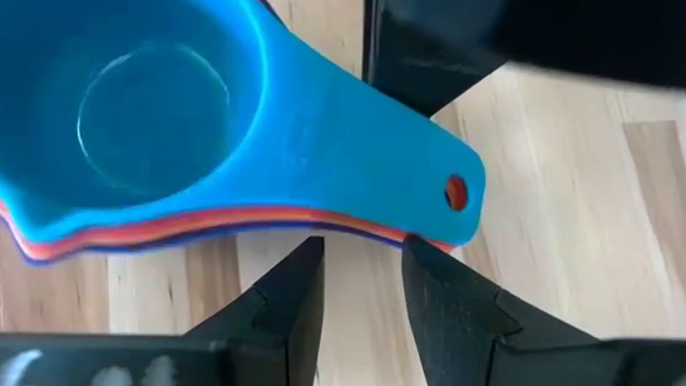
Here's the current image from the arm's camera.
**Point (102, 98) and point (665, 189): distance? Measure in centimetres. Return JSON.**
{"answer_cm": 23.5}

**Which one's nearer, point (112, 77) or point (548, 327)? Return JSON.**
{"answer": "point (548, 327)"}

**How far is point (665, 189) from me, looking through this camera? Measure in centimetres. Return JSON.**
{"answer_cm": 19.1}

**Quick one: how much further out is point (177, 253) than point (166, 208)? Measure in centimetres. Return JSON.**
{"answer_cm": 5.7}

